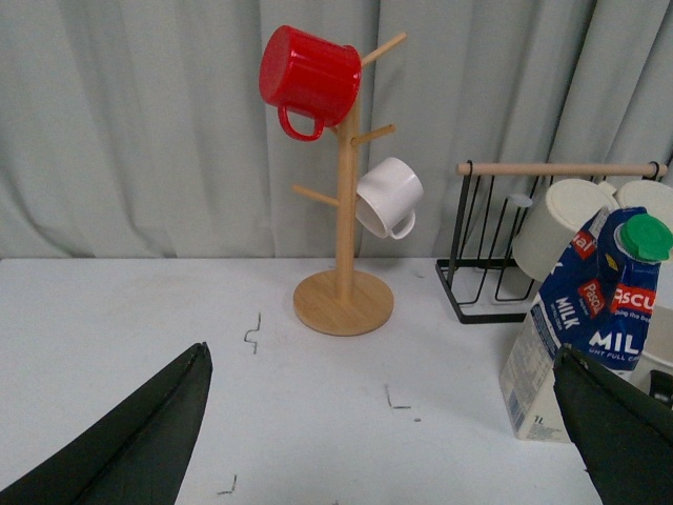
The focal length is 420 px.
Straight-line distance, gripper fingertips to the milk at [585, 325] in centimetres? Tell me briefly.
Looks like 27.3 cm.
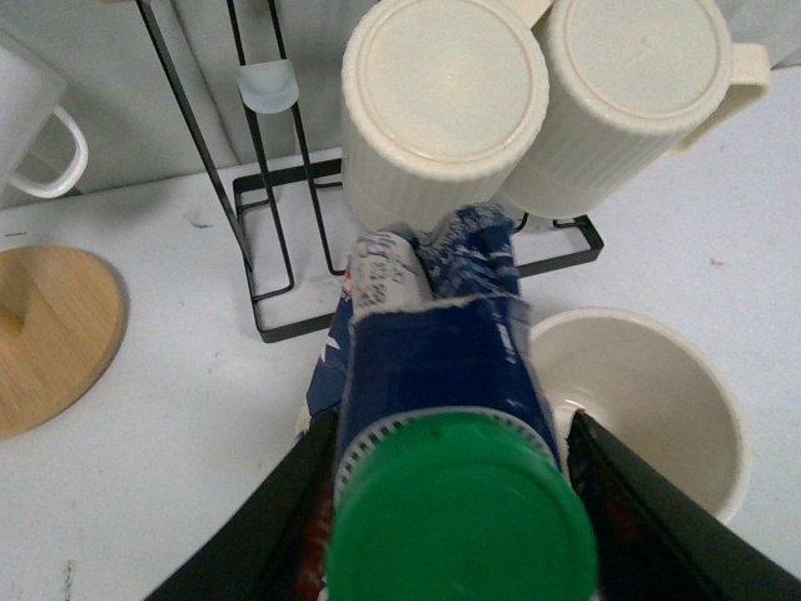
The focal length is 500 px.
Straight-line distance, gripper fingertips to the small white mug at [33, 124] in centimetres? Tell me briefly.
Looks like 22.3 cm.
